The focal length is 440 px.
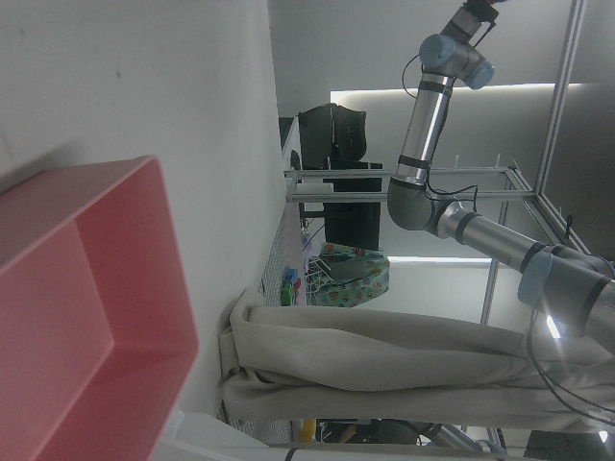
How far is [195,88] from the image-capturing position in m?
0.784

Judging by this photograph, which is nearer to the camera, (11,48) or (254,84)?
(11,48)

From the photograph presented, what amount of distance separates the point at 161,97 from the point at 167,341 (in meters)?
0.356

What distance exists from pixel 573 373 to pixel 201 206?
80.4 cm

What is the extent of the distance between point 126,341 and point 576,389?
0.848 m

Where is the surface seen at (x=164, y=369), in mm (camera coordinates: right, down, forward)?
(-160, 156, 490)

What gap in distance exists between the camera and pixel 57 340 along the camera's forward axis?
1.396 feet

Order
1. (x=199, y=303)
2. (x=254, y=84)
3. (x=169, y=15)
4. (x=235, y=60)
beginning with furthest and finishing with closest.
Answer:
(x=254, y=84) > (x=235, y=60) > (x=199, y=303) > (x=169, y=15)

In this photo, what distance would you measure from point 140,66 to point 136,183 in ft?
0.795

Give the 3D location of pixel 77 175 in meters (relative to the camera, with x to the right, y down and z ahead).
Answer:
(-0.198, -0.045, 0.379)

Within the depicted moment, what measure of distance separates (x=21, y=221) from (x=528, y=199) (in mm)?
1627

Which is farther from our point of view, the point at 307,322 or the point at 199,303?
the point at 307,322

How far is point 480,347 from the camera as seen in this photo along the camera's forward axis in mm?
950

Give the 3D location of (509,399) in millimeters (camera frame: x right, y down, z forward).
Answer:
(400, 342, 888)

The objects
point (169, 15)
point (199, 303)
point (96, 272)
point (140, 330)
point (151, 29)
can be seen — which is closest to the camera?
point (96, 272)

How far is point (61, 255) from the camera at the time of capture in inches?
17.10

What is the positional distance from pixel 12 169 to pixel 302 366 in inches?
25.13

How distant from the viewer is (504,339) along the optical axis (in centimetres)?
95.5

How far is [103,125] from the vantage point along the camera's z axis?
1.655 ft

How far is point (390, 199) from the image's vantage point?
119.7 cm

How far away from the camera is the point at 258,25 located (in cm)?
126.7

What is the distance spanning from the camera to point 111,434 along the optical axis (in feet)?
1.361

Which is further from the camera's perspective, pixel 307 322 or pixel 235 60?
pixel 235 60
